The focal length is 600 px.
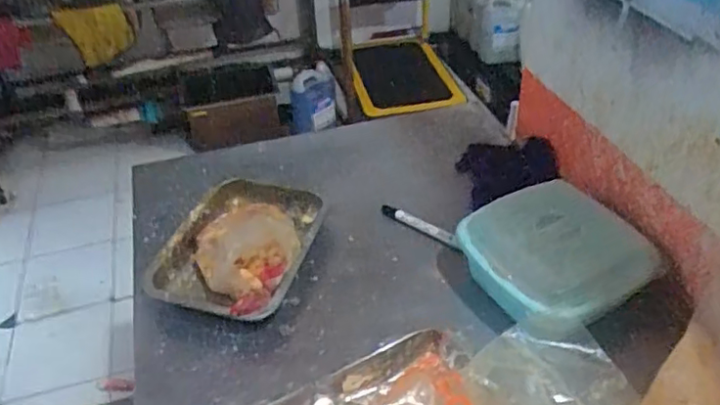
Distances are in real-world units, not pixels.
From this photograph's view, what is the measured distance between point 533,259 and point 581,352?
0.12 metres

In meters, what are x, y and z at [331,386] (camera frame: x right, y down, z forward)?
(-0.033, 0.211, 0.688)

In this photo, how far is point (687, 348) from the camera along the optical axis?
654 millimetres

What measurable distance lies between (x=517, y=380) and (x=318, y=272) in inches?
13.10

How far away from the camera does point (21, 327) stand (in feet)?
6.71

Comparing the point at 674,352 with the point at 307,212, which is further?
the point at 307,212

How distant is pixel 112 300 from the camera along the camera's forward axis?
6.570 ft

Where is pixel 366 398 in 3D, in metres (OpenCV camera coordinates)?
(0.007, 0.228, 0.698)

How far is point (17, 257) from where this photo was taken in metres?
2.19

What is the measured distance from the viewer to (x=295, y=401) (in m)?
0.67

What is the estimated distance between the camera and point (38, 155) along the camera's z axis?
7.380 ft

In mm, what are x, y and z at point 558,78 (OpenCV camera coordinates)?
(315, -197, 956)

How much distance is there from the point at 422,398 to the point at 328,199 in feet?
1.92

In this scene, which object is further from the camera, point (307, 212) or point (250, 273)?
point (307, 212)

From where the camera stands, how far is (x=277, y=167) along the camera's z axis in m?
1.14

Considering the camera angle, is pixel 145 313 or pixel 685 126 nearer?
pixel 685 126

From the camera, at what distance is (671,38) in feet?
2.22

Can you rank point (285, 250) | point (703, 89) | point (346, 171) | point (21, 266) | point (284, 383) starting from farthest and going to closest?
1. point (21, 266)
2. point (346, 171)
3. point (285, 250)
4. point (284, 383)
5. point (703, 89)

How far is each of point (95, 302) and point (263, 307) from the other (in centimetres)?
151.2

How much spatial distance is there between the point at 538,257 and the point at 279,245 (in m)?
0.33

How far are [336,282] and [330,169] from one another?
32.8 centimetres

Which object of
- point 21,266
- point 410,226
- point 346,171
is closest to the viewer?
point 410,226

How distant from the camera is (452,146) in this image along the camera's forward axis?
126.4 cm
